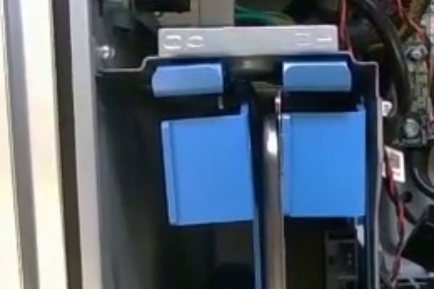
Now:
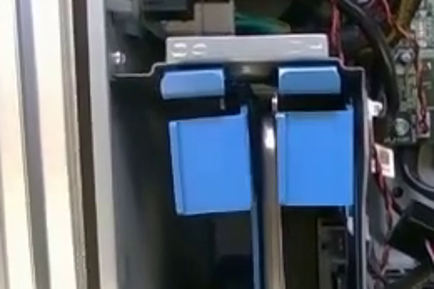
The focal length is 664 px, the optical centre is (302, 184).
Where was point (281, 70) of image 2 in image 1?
[285, 65]
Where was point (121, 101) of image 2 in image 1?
[108, 99]
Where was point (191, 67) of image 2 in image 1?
[186, 61]
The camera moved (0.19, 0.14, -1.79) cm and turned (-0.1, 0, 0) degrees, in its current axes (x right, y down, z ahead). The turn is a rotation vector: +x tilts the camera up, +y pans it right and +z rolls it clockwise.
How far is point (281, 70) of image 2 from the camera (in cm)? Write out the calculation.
Same point in image 1: (285, 65)
Lens distortion: small
Corrected for the turn = (285, 65) rotated by (0.1, 0, 0) degrees = (285, 64)
Disparity in y = 64 − 70 = -6 px, too small to triangulate
Depth by eye ≈ 17.8 cm
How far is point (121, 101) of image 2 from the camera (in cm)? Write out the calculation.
Same point in image 1: (108, 99)
Lens distortion: small
Corrected for the turn = (108, 99) rotated by (0.1, 0, 0) degrees = (108, 98)
Disparity in x = 108 − 121 = -13 px
Pixels from centre = 108 − 302 = -194 px
Depth = (focal length × move right − pixels from centre × move ahead) ÷ disparity = (664 × 0.19 − (-194) × (-1.79)) ÷ (-13) = (126.16 − 347.26) ÷ (-13) = -221.1 ÷ (-13) = 17.0 cm
